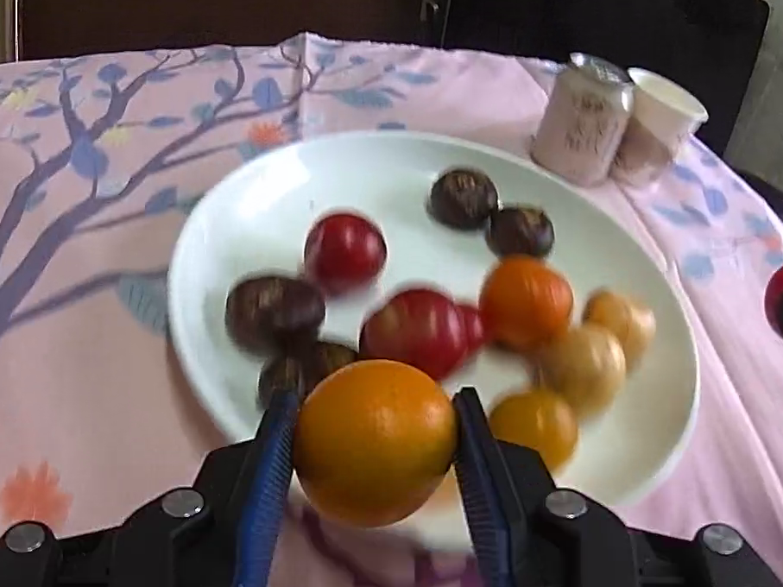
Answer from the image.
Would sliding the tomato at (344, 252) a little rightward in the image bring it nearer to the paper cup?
yes
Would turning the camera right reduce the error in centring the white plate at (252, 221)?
no
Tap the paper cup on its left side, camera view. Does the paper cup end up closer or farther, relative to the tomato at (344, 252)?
farther
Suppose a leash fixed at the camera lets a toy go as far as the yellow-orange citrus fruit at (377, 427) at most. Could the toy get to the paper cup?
no
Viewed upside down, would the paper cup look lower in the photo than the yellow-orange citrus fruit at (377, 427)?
yes
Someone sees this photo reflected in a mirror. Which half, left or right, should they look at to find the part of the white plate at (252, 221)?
right
